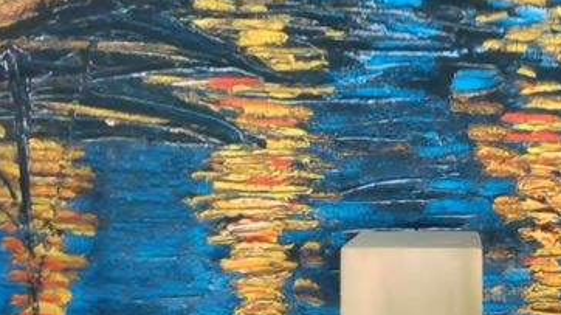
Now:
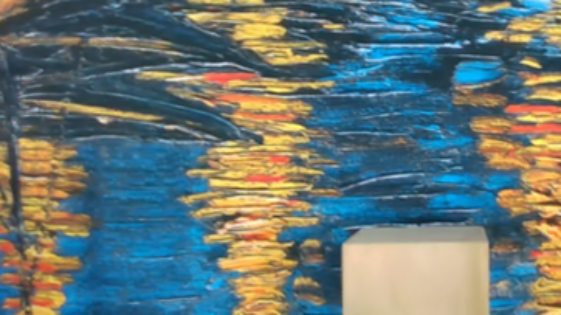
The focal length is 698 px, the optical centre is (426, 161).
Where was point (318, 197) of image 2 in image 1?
[318, 201]
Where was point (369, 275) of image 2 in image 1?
[367, 278]
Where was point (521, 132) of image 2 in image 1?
[517, 140]
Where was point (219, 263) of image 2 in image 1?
[221, 263]
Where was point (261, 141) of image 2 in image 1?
[263, 145]
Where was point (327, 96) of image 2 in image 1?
[328, 102]
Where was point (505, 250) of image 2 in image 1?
[501, 256]
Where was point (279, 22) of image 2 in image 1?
[282, 29]
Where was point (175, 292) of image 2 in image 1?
[178, 291]
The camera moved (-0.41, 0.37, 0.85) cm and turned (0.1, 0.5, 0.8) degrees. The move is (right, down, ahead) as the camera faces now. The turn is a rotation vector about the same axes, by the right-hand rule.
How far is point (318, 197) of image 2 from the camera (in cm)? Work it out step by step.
Match in image 1: (318, 201)
Lens distortion: small
With the camera's turn undone = (318, 201) rotated by (-0.1, -0.5, -0.8) degrees = (312, 204)
Shift in y = 204 - 197 = 7 px, too small to triangulate
Depth: about 33.8 cm
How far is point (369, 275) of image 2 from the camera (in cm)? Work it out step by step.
Match in image 1: (367, 278)
Lens distortion: small
With the camera's turn undone = (367, 278) rotated by (-0.1, -0.5, -0.8) degrees = (362, 280)
Shift in x = 362 - 369 = -7 px, too small to triangulate
Depth: about 27.9 cm
